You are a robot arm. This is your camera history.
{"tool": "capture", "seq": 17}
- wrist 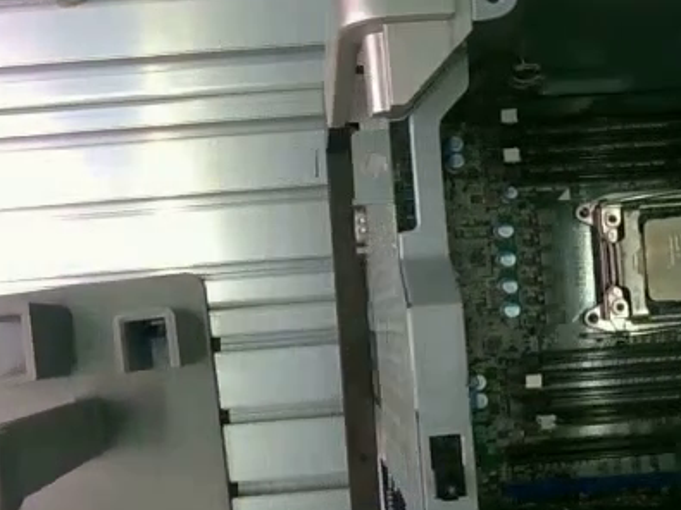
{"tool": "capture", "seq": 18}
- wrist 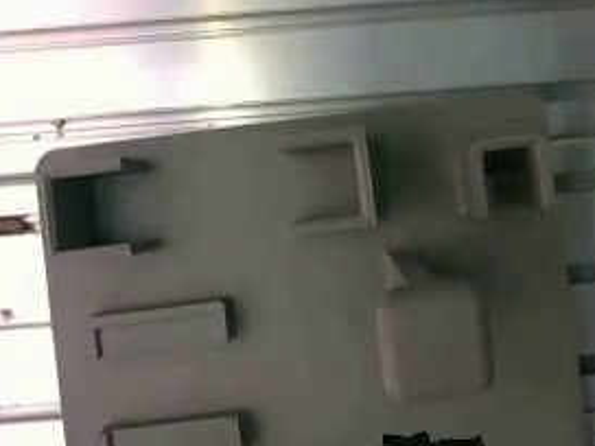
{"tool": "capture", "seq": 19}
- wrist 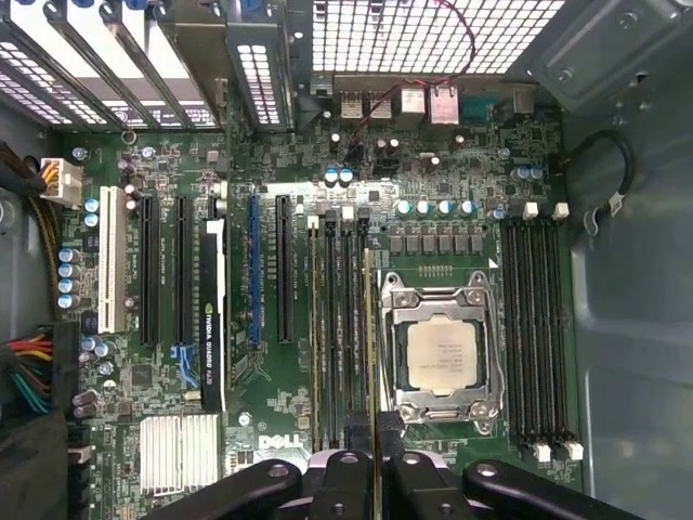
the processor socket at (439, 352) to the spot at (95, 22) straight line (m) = 0.235
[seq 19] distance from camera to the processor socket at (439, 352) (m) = 0.263
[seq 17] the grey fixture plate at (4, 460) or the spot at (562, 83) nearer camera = grey fixture plate at (4, 460)
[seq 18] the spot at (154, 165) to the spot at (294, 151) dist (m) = 0.061
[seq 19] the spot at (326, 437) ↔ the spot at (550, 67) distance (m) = 0.243
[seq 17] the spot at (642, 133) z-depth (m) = 0.368
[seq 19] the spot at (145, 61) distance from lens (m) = 0.190
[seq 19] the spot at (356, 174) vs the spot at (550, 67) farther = spot at (356, 174)
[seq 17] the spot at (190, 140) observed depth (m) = 0.380
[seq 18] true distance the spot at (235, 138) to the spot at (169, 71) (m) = 0.043
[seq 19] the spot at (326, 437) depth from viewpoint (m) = 0.259
